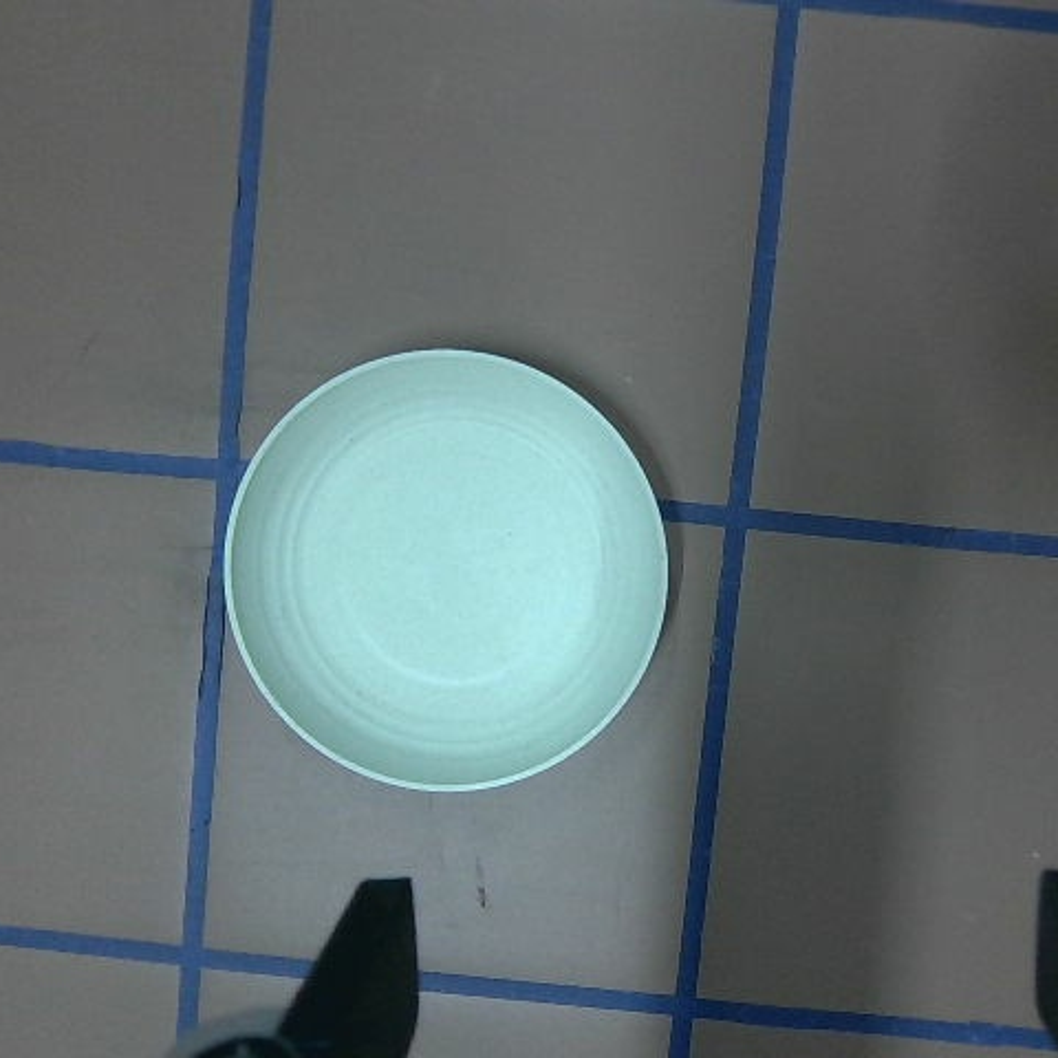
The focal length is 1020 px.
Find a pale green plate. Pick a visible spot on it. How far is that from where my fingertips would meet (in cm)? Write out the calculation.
Where the fingertips would meet: at (719, 898), depth ≈ 16.0 cm
Pale green plate: at (448, 571), depth ≈ 48.5 cm
Ahead = object depth - fingertip depth = 48.5 - 16.0 = 32.5 cm
Right of the fingertips ≈ -10.5 cm
Down from the fingertips ≈ -3.7 cm
Total distance = sqrt(ahead^2 + right^2 + down^2) = sqrt(32.5^2 + (-10.5)^2 + (-3.7)^2) = 34.4 cm
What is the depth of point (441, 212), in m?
0.478
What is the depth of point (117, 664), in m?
0.493
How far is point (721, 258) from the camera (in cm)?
47.8
